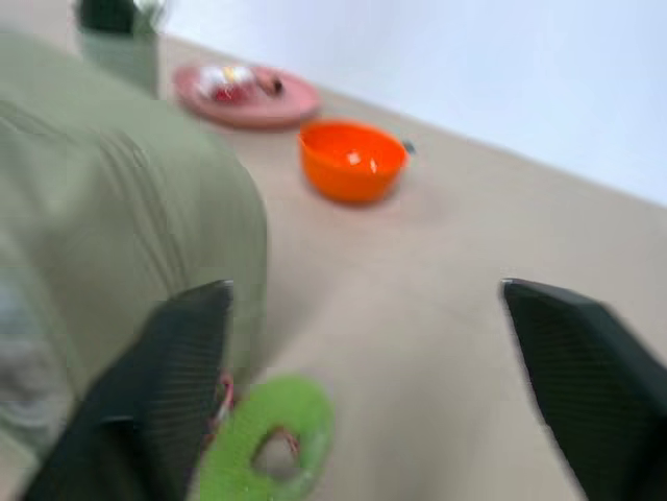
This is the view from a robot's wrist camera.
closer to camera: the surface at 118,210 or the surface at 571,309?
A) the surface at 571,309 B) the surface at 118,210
A)
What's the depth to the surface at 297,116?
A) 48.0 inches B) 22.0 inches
B)
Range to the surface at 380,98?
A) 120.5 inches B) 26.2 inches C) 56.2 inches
B)
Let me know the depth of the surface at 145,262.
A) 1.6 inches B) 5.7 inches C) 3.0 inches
B)
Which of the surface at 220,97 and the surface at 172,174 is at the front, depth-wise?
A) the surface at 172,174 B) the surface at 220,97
A)
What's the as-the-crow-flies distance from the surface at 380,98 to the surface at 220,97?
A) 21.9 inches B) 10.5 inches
B)
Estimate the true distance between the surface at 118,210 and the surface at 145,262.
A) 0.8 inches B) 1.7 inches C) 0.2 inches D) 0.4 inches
A)
